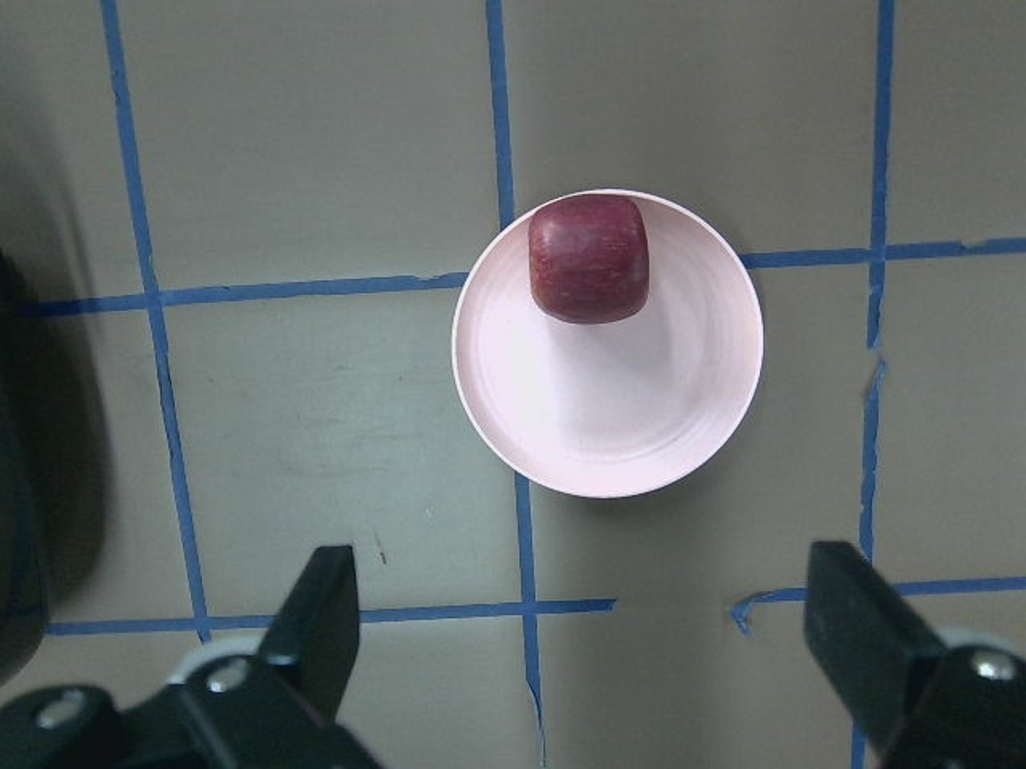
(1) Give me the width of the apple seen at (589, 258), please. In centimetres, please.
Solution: 6.7 centimetres wide.
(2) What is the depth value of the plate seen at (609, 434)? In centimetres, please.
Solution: 50.5 centimetres, roughly.
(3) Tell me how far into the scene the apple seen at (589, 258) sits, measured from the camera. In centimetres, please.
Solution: Its depth is about 40.8 centimetres.
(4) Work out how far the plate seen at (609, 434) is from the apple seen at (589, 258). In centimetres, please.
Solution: 14.3 centimetres or so.
